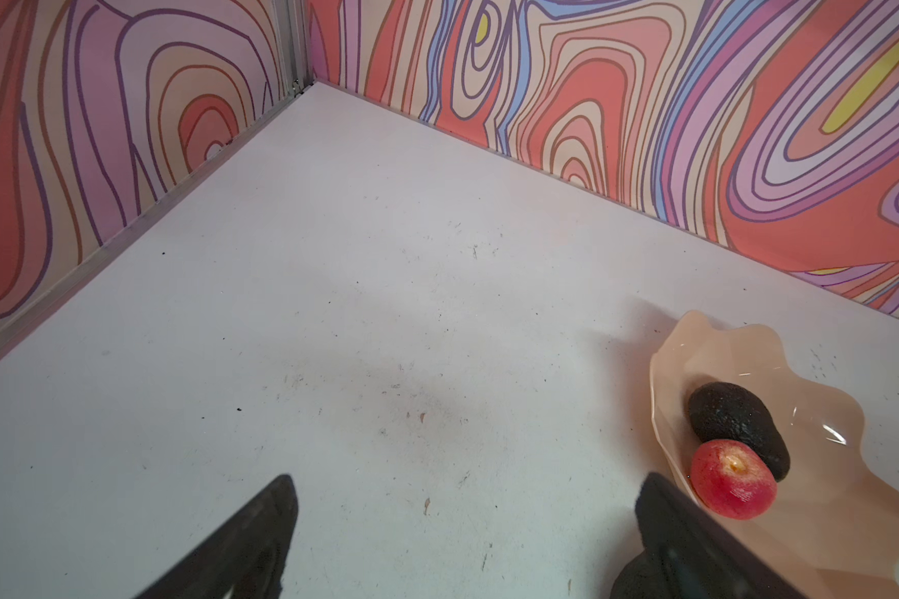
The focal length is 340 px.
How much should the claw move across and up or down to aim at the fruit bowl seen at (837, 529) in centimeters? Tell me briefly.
Just 33.8 cm right and 22.1 cm down.
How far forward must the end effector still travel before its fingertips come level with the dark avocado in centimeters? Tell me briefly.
Close to 17.6 cm.
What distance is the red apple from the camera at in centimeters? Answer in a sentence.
I'd estimate 27.7 cm.
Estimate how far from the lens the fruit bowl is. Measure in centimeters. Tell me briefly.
Roughly 30.7 cm.
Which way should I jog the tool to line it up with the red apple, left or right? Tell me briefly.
Looks like right.
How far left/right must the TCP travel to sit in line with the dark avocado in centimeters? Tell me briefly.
From here, 24.9 cm right.
